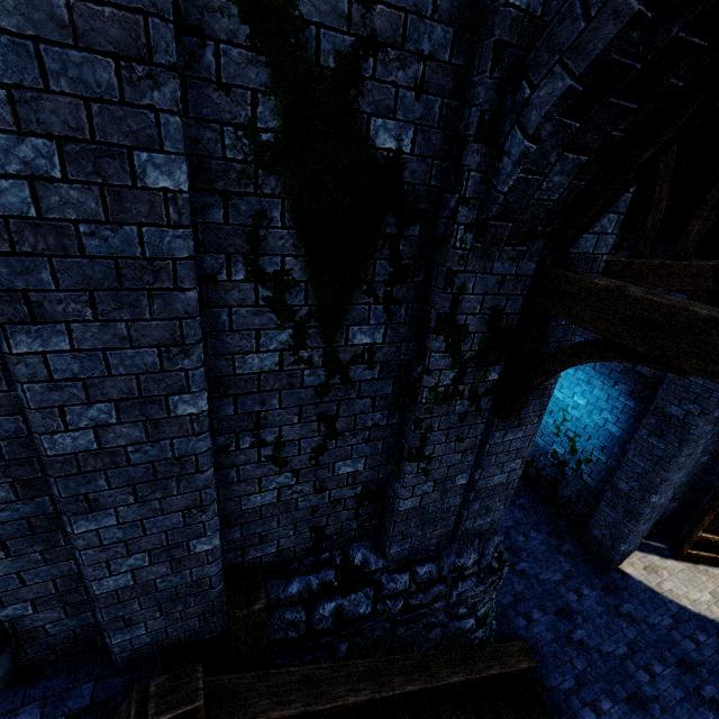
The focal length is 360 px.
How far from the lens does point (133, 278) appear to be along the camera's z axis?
2102 millimetres

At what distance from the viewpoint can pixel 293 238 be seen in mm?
2637

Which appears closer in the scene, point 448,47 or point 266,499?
point 448,47

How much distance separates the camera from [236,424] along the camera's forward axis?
3.14m

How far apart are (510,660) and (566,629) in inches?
88.8

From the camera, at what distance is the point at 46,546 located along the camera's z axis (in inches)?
116

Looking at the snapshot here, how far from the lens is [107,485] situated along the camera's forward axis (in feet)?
8.58

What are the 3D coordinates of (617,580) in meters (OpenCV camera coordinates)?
(5.92, 5.07, 8.25)

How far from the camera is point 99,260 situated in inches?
78.8

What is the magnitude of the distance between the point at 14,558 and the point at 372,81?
4.51 m

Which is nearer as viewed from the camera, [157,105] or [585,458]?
[157,105]

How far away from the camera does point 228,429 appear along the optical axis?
313 cm

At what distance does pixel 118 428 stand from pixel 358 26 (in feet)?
9.95

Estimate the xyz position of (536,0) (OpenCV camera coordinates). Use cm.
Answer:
(113, -228, 229)

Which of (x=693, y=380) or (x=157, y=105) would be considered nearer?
(x=157, y=105)

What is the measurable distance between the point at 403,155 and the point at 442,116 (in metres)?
0.40

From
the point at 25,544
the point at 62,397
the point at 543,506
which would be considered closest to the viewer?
the point at 62,397

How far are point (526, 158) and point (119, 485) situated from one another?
12.2 ft

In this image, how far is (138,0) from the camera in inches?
64.2

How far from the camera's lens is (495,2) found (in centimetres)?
229

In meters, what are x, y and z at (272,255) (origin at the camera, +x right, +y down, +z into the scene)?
(-0.64, -0.76, 2.63)

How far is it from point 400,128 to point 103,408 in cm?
281

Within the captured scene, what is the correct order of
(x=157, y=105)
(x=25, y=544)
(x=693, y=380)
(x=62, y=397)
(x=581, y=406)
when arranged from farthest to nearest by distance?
(x=581, y=406) > (x=693, y=380) > (x=25, y=544) > (x=62, y=397) > (x=157, y=105)
